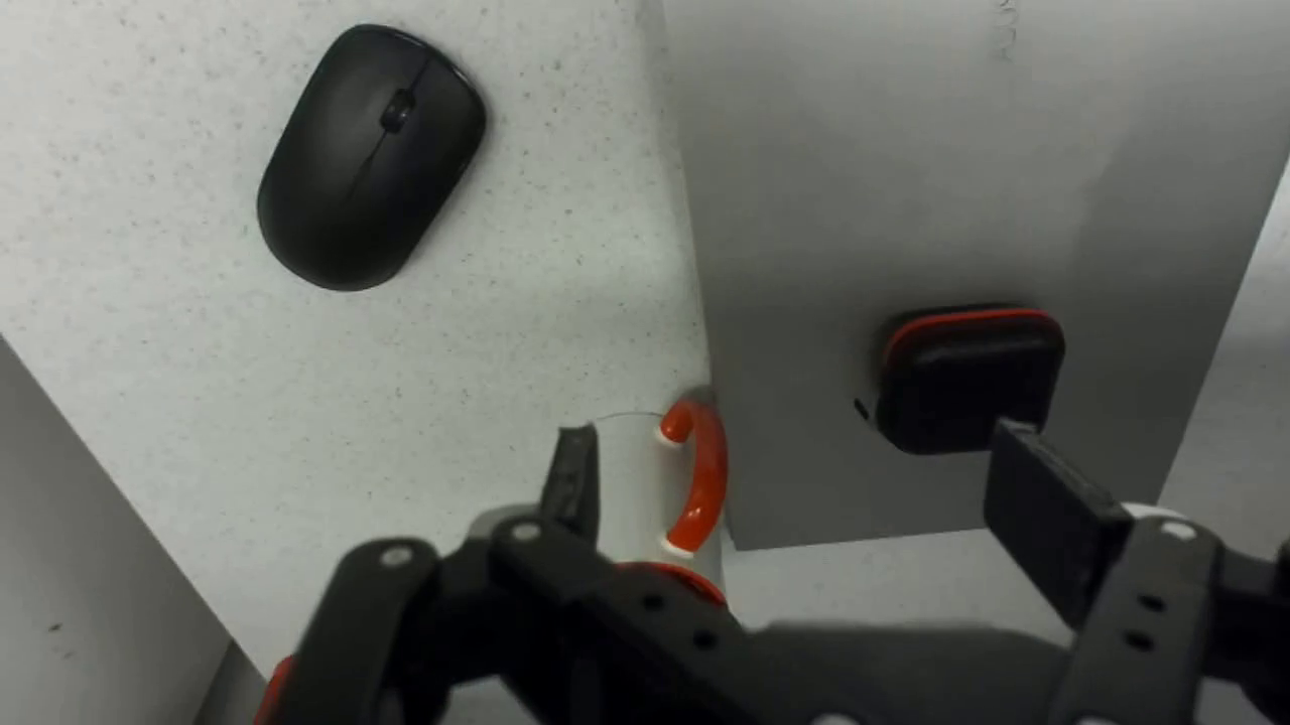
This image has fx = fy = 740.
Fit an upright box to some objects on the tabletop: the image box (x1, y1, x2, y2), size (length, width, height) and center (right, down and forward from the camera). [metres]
- black computer mouse: [257, 25, 486, 290], [0.107, 0.060, 0.024], [-0.109, -0.078, 0.294] m

